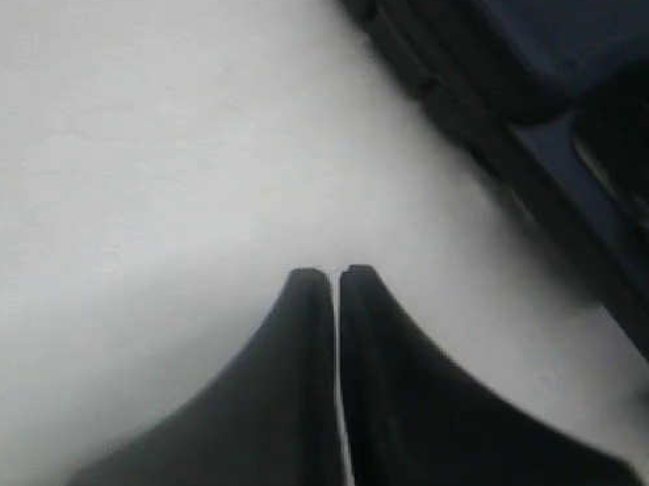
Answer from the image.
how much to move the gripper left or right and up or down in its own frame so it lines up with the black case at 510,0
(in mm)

right: 44 mm, up: 55 mm

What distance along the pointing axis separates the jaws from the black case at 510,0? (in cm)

approx. 7 cm

